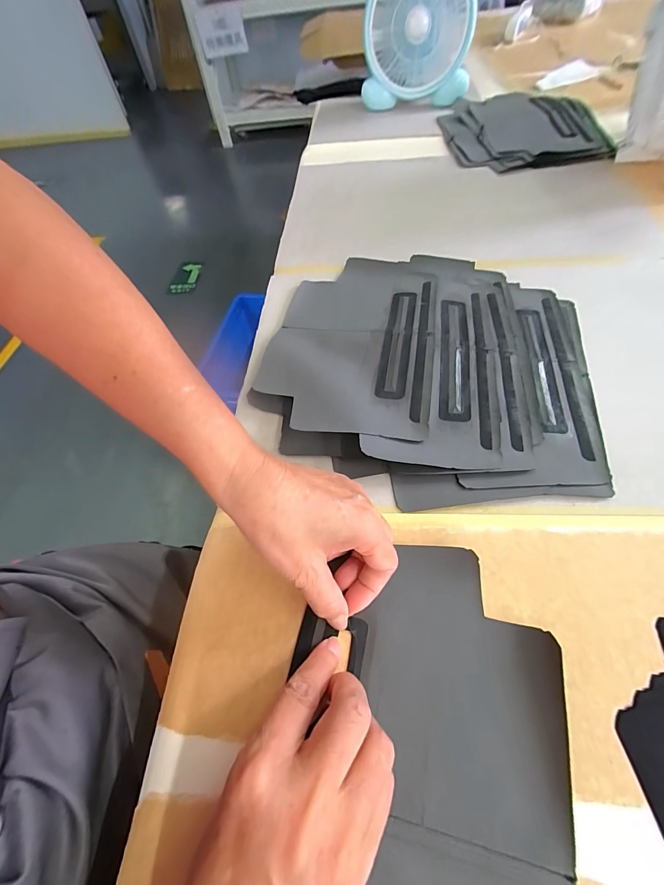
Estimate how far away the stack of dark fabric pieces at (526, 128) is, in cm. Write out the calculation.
Opposite edges: (444, 141), (597, 121)
True size: about 28.4 cm
Size in pixels = sqrt((597 - 444)^2 + (141 - 121)^2) = 154 px
Focal length: about 370 px
Distance from the camera = focal length * true size / size in pixels = 370 * 28.4 / 154 = 68.2 cm
